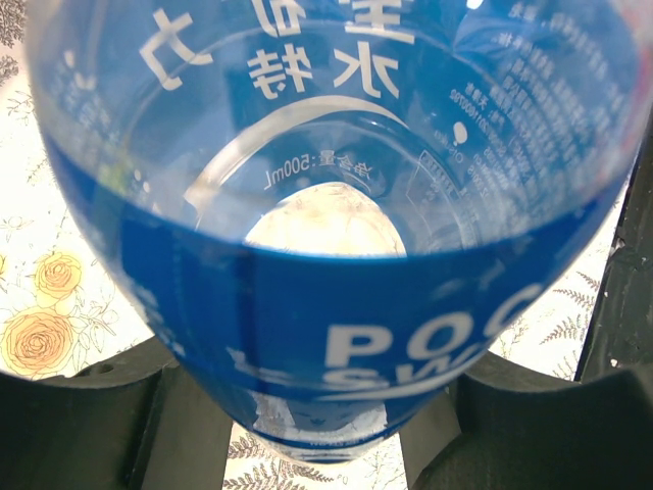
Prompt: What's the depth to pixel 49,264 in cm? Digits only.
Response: 24.6

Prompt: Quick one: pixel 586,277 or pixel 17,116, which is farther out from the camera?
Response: pixel 586,277

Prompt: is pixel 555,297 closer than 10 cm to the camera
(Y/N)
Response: N

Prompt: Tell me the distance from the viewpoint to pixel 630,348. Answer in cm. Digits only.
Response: 30.8

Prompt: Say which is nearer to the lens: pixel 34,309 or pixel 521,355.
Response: pixel 34,309

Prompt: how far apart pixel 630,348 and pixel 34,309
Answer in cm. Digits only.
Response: 42.3

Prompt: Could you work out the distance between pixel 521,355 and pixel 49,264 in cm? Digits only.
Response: 32.5

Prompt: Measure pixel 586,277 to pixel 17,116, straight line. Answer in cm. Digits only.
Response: 42.9

